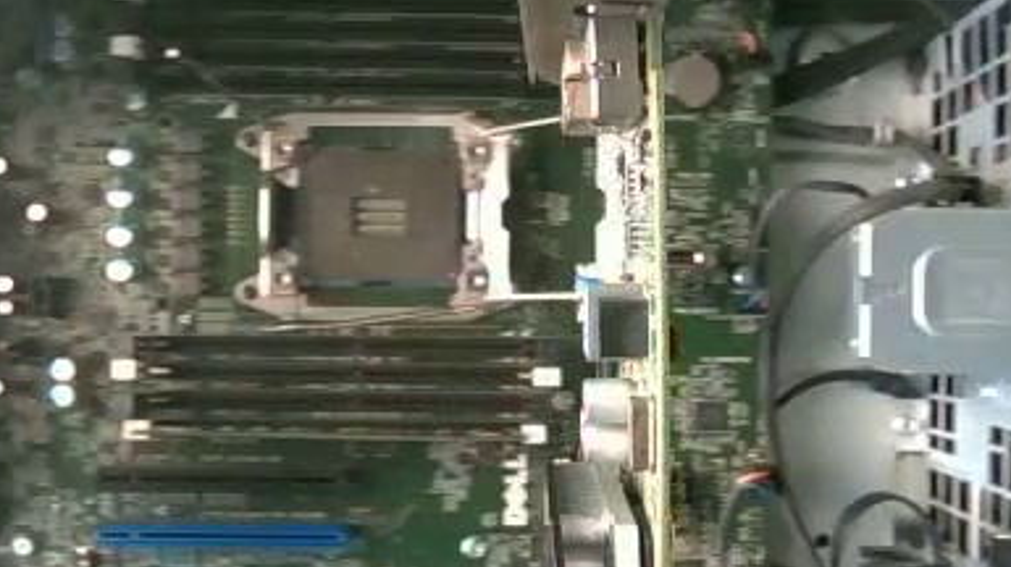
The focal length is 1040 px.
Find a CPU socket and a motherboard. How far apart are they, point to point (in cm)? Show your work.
CPU socket: pixel (382, 203), depth ≈ 37.7 cm
Motherboard: pixel (292, 263), depth ≈ 37.5 cm
Gap in the image plane ≈ 3.9 cm
Depth gap = 37.7 − 37.5 = 0.2 cm
Straight-line distance = √(gap in the image plane² + depth gap²) = √(3.9² + 0.2²) = 3.9 cm
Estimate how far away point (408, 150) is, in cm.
37.7
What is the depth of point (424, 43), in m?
0.376
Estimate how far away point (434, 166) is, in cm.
37.7
